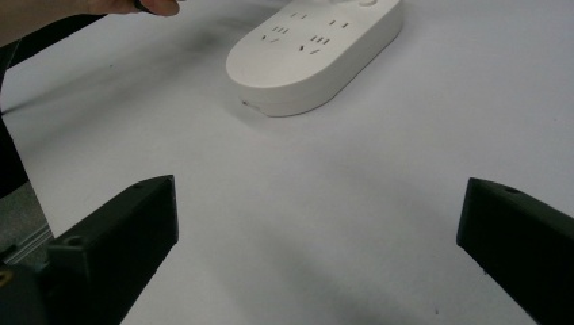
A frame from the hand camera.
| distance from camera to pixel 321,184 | 187 millimeters |
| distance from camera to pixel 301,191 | 188 millimeters |
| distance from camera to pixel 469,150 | 174 millimeters |
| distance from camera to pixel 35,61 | 456 millimeters |
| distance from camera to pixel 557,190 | 148 millimeters |
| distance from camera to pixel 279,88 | 208 millimeters |
